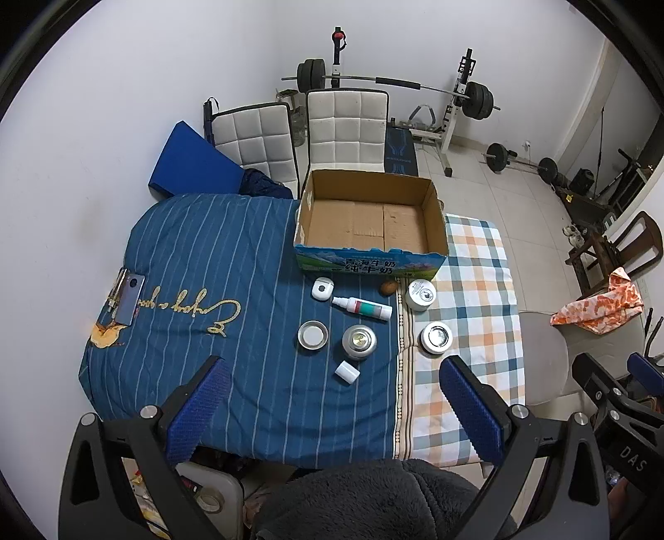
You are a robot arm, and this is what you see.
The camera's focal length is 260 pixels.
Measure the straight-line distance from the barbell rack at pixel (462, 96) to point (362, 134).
approx 107.6 cm

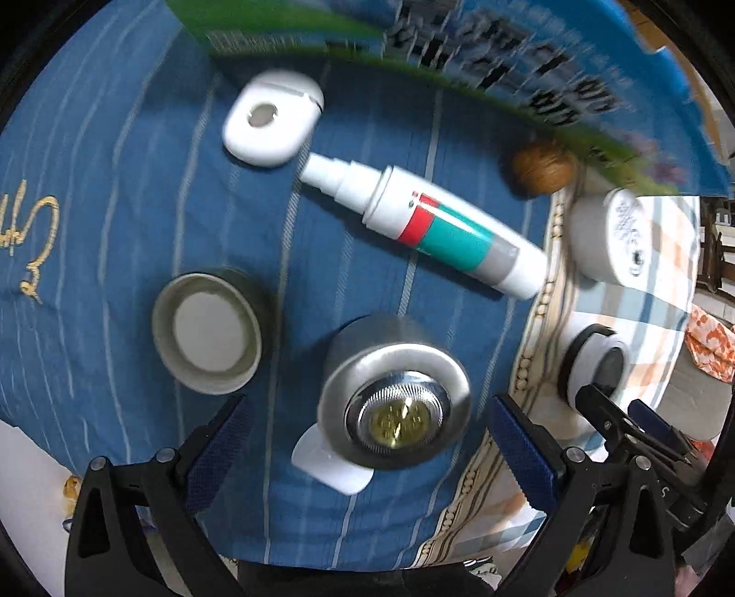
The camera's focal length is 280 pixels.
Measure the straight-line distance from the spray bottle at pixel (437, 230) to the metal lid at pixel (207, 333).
approx 11.3 cm

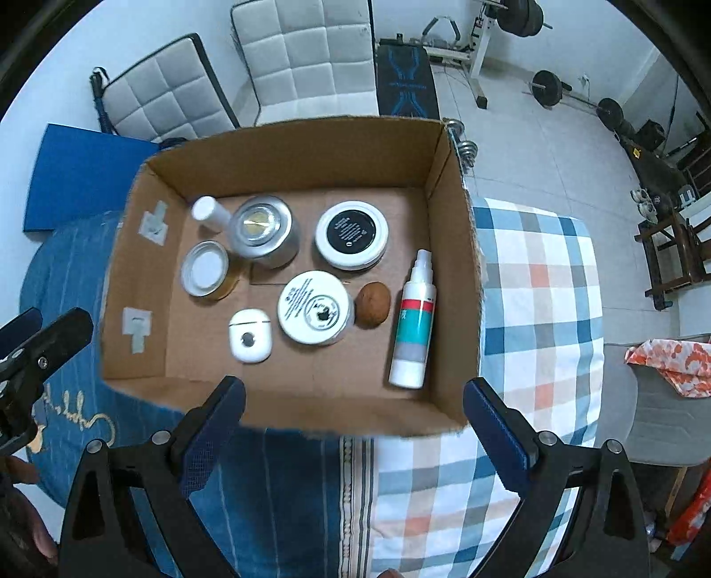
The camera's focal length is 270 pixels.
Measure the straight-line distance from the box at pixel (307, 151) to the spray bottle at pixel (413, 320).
approx 19.4 cm

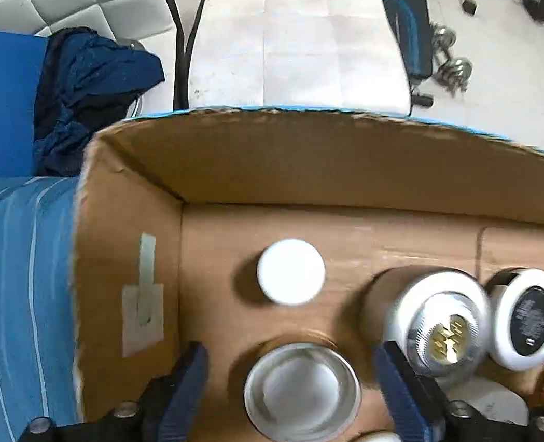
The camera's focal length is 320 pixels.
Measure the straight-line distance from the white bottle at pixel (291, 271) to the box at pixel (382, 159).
approx 6.3 cm

